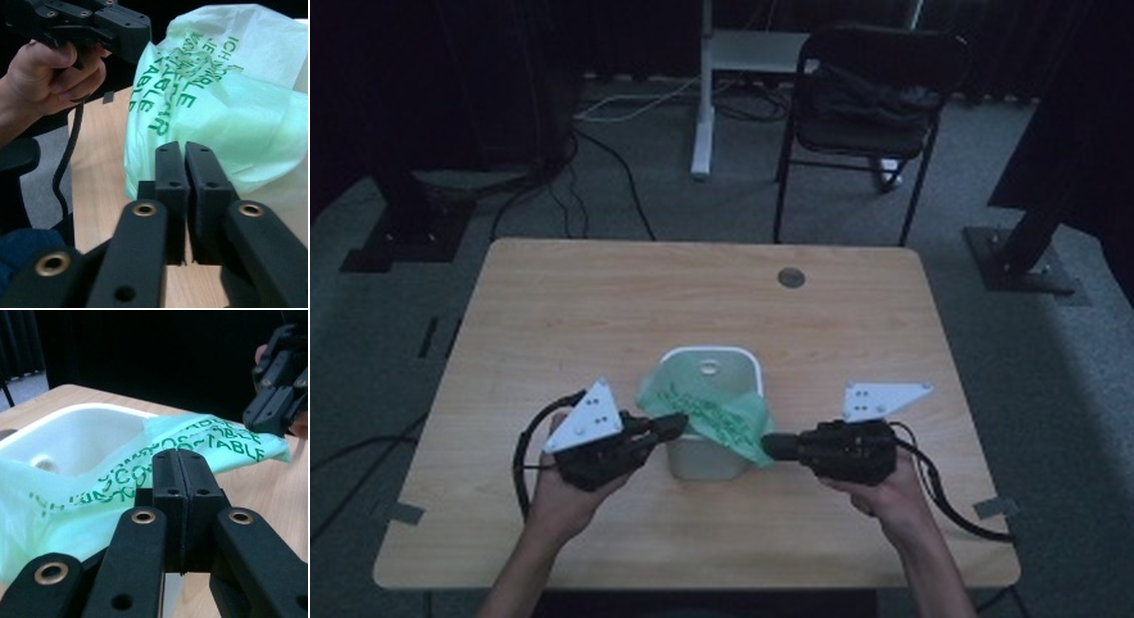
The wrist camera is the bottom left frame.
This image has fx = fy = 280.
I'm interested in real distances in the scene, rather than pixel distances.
Please estimate how far the spot at (99, 407) lies from the spot at (122, 373). About 128.8 centimeters.
What distance is the spot at (99, 407) from the camera at? About 21.1 centimeters.
Which is the far one, the spot at (273, 410) or the spot at (122, 373)? The spot at (122, 373).
Camera distance of the spot at (282, 604)? About 4.8 centimeters.
The spot at (277, 558) — depth? About 5.8 centimeters.
what is distance between the spot at (285, 357) and the spot at (282, 604) About 21.0 centimeters.
